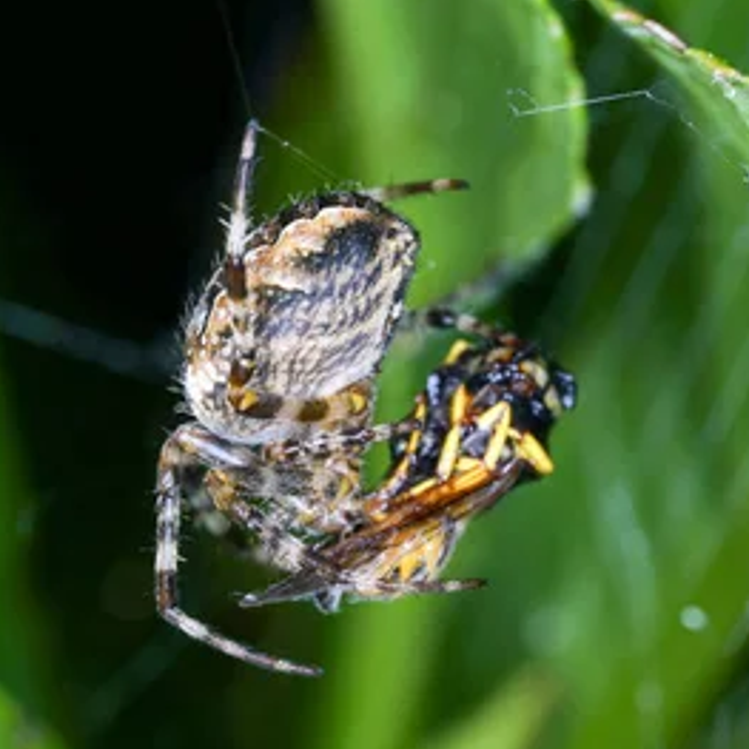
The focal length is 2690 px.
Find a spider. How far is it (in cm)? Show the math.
Position in the image: (286, 380)
Edges: (206, 642), (343, 192)
Size in the image = sqrt((343 - 206)^2 + (642 - 192)^2) = 470 px
Actual size: about 1.8 cm
Distance from the camera = focal length * actual size / size in the image = 2690 * 1.8 / 470 = 10.3 cm
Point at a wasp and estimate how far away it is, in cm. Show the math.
Position in the image: (442, 471)
Edges: (328, 610), (542, 351)
Size in the image = sqrt((542 - 328)^2 + (610 - 351)^2) = 336 px
Actual size: about 1.2 cm
Distance from the camera = focal length * actual size / size in the image = 2690 * 1.2 / 336 = 9.6 cm
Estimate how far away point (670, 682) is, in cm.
11.5
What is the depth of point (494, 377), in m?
0.10
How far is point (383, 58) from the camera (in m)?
0.11
